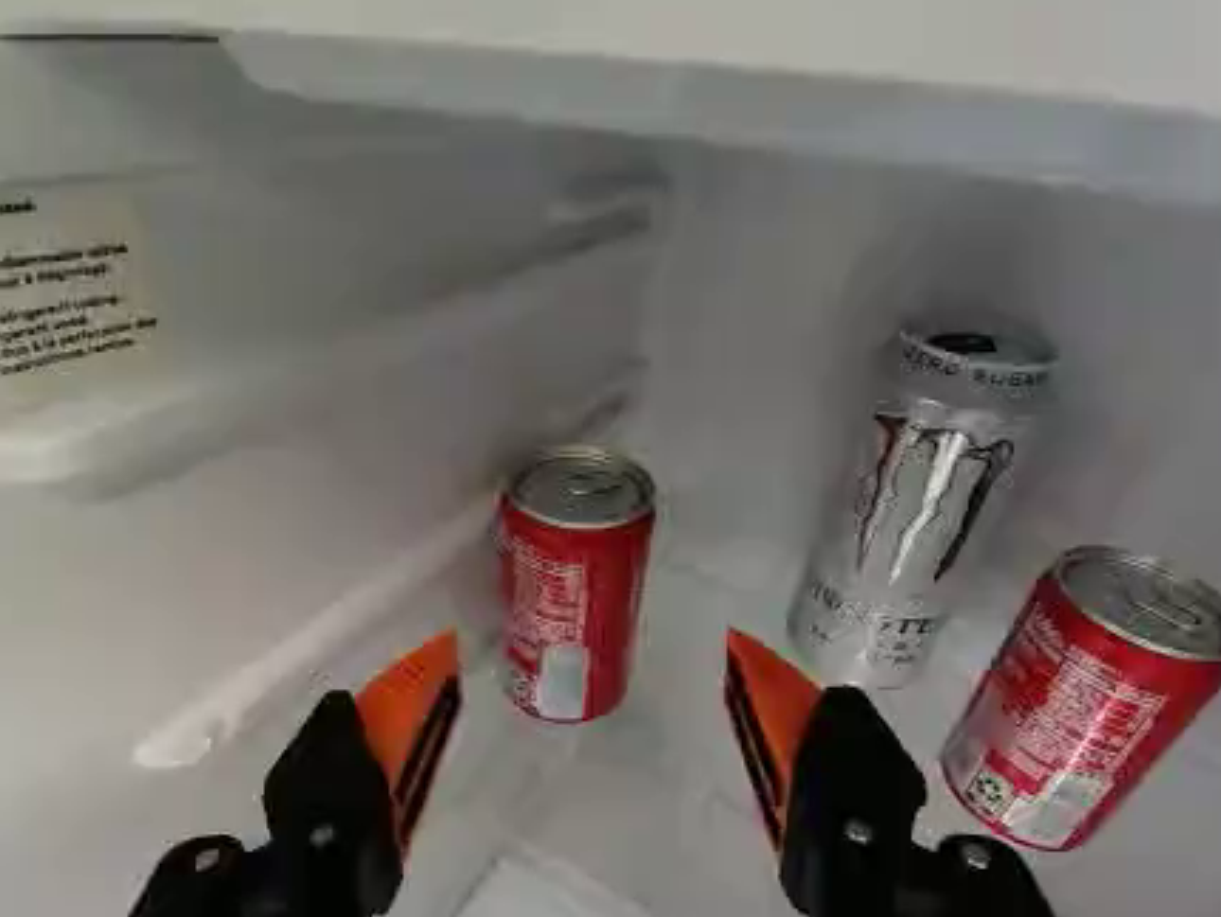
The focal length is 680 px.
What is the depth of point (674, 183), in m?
0.31
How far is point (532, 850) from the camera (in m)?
0.41
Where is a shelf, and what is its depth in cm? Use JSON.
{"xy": [787, 15], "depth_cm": 5.1}
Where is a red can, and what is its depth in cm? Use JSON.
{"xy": [580, 606], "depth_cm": 24.3}
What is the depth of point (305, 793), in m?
0.12
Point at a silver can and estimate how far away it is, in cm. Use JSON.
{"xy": [901, 520], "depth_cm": 25.6}
